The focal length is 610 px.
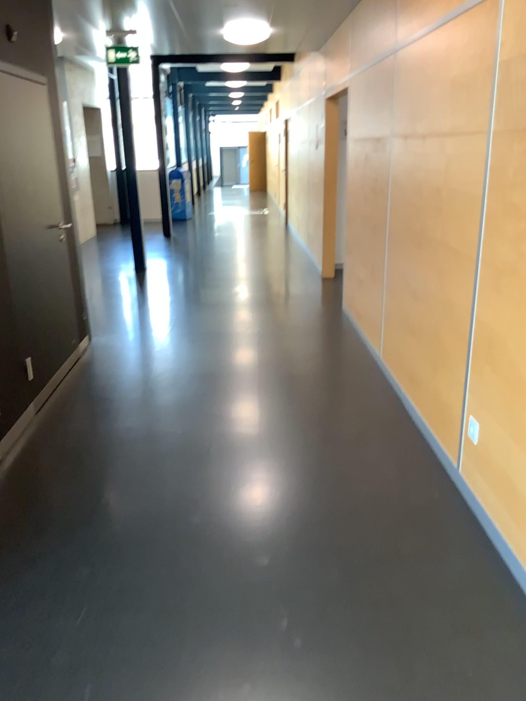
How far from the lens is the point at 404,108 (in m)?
3.56

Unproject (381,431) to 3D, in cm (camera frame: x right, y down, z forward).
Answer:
(68, 46, 350)

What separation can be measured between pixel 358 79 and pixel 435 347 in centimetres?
281

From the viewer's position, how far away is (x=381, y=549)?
2463 mm

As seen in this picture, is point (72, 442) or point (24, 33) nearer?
point (72, 442)

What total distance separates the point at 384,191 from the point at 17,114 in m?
2.31

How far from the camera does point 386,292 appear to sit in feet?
13.4

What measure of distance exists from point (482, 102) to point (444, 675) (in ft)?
6.72

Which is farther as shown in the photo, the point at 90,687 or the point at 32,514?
the point at 32,514

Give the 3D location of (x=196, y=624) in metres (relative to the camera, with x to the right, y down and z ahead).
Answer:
(-0.23, 0.93, 2.09)

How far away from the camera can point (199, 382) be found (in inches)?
167

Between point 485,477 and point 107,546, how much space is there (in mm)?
1575

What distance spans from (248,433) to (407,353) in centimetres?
107

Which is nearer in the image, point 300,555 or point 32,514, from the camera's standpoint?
point 300,555

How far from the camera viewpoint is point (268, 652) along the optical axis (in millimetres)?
1962

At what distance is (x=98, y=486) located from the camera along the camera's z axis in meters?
2.96

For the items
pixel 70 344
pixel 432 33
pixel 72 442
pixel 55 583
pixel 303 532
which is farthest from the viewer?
pixel 70 344

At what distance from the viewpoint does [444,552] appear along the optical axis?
2437 mm

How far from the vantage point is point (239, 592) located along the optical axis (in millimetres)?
2232

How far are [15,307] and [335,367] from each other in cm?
225

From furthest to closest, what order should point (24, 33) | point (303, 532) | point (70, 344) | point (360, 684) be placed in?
1. point (70, 344)
2. point (24, 33)
3. point (303, 532)
4. point (360, 684)

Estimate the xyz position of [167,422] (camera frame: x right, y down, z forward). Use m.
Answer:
(-0.57, 0.43, 3.66)

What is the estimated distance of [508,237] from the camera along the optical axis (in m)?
2.26
